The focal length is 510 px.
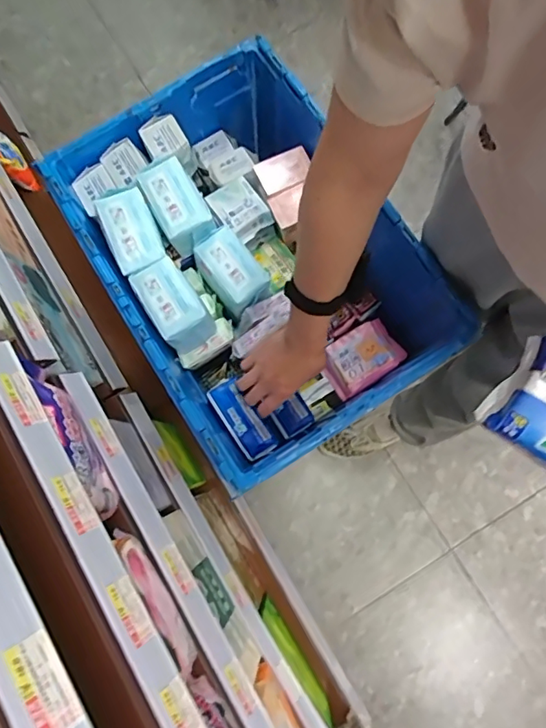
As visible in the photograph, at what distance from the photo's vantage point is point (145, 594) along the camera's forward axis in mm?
584

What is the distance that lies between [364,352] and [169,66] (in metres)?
1.257

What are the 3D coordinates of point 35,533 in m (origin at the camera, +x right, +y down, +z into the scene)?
(-0.260, 0.186, 0.556)

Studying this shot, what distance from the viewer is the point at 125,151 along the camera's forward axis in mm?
821

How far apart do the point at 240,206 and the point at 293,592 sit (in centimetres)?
94.2

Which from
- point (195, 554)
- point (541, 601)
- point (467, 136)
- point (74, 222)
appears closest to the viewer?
point (467, 136)

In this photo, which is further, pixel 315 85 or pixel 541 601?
pixel 315 85

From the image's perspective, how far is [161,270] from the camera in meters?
0.735

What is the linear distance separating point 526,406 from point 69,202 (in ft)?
2.212

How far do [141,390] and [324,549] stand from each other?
659 mm

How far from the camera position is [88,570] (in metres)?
0.571

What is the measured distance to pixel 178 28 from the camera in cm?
154.5

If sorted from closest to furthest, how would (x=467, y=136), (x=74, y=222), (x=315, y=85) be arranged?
(x=467, y=136) → (x=74, y=222) → (x=315, y=85)

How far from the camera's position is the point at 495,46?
279 mm

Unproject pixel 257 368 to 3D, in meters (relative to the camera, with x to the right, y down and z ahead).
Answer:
(-0.021, 0.007, 0.718)

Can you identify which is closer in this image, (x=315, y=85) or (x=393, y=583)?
(x=393, y=583)

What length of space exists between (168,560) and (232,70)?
773 mm

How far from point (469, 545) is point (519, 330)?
3.107 ft

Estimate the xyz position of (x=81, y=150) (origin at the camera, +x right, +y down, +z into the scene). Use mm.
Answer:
(-303, -339, 806)

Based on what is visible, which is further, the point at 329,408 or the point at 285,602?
the point at 285,602

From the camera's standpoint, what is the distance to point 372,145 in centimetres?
41.0

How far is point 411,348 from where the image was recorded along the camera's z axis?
0.900m

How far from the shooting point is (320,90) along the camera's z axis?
1552mm
